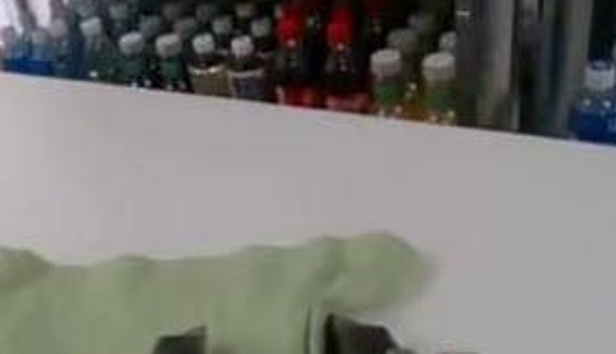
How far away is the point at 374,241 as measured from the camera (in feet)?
0.891

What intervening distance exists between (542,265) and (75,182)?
21.9 centimetres

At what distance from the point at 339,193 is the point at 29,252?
133 millimetres

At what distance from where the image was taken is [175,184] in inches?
13.20

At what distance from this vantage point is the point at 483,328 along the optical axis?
238 mm

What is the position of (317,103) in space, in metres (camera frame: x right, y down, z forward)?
(0.011, -0.101, 1.010)

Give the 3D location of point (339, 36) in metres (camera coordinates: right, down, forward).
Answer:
(0.039, -0.183, 0.956)

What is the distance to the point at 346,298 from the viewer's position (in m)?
0.255

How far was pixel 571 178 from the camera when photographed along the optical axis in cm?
29.7

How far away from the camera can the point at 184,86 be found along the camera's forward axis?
1131mm

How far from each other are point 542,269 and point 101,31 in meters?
1.050

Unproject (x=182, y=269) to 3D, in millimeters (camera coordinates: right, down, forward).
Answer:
(-49, 36, 279)

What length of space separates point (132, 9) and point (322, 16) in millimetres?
380

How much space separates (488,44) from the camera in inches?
30.62

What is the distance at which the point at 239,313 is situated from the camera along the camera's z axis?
10.15 inches

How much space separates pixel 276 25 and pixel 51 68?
1.402 feet

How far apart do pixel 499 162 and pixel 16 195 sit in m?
0.228

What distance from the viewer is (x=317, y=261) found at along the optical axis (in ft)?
0.864
